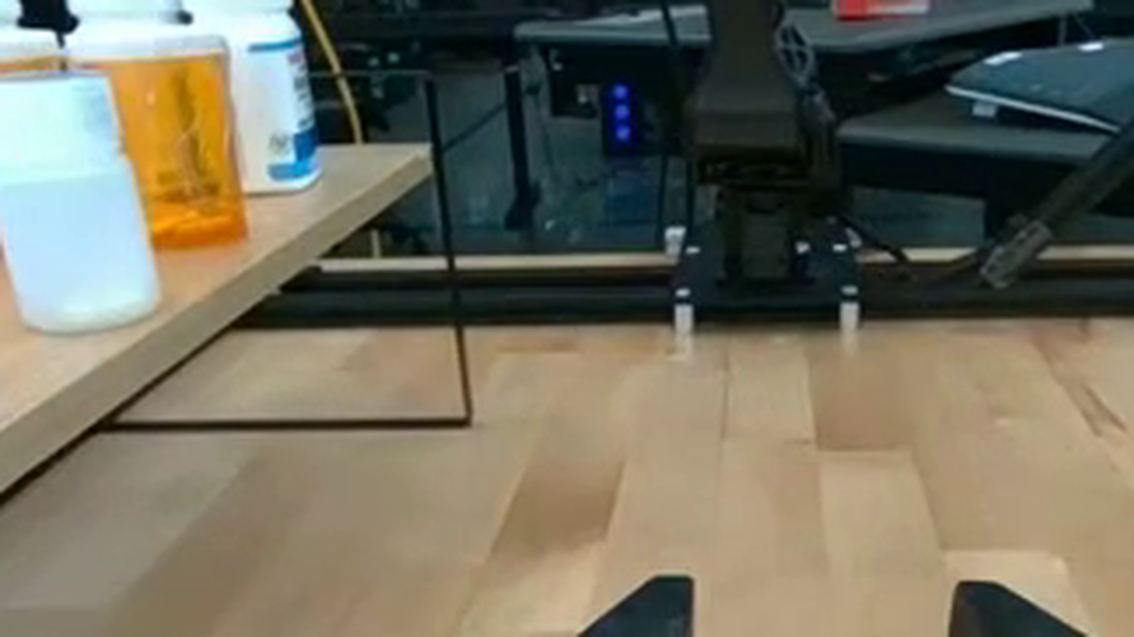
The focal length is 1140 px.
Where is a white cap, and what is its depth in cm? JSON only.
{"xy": [40, 113], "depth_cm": 27.4}
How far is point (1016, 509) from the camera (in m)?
0.495
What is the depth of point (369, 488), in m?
0.533
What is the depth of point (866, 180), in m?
1.009
